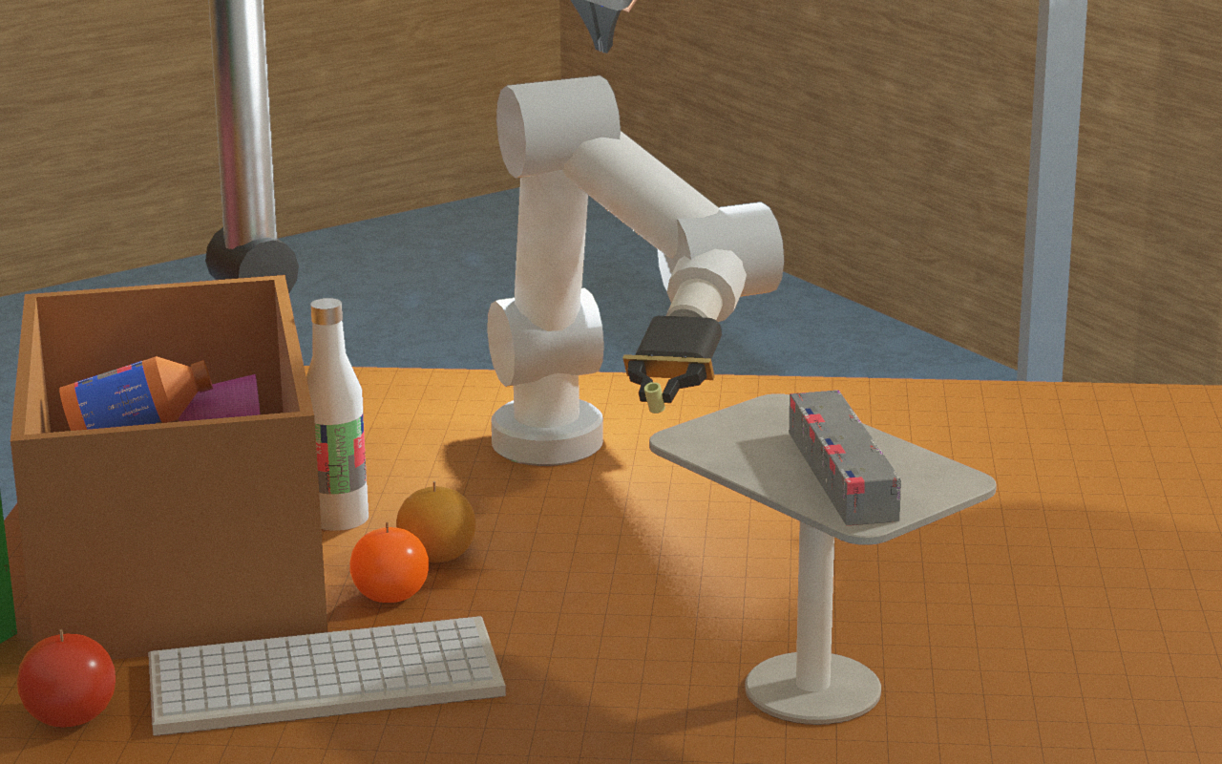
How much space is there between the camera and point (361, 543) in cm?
217.7

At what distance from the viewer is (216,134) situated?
18.902ft

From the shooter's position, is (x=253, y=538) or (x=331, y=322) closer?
(x=253, y=538)

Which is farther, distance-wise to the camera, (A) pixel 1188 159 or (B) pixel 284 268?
(A) pixel 1188 159

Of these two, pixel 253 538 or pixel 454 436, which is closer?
pixel 253 538

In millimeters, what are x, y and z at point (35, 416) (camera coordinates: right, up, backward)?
(-538, -33, -2186)

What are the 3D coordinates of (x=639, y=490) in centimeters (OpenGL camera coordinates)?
(2.9, -11.2, -242.5)

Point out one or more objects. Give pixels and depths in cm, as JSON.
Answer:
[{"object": "bottle", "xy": [134, 394], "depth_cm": 226.2}, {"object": "cap", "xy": [654, 397], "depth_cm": 218.9}]

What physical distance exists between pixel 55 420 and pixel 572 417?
0.538 metres

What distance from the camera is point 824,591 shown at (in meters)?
1.982

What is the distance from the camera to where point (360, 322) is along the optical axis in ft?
17.646

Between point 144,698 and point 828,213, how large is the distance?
3628mm

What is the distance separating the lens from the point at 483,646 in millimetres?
2086

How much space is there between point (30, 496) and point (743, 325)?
3.413m

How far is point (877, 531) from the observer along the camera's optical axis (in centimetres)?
182.2

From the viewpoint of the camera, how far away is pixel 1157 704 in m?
2.006

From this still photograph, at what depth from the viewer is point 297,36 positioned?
5808 mm

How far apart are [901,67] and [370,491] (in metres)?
2.974
